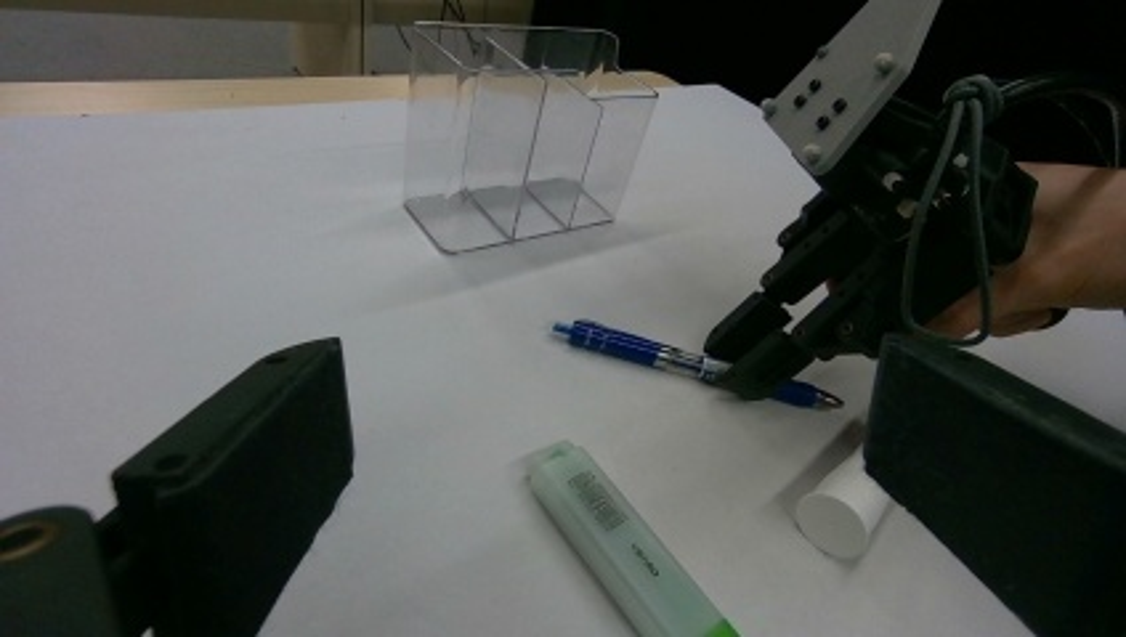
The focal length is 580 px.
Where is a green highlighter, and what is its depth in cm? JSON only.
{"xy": [659, 595], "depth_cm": 18.1}
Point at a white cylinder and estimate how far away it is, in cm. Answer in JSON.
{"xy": [837, 513], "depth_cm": 21.6}
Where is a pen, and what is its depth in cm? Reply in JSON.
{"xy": [588, 335], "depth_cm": 27.9}
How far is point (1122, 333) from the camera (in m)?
0.431
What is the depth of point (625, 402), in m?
0.262
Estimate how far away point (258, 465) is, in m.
0.065
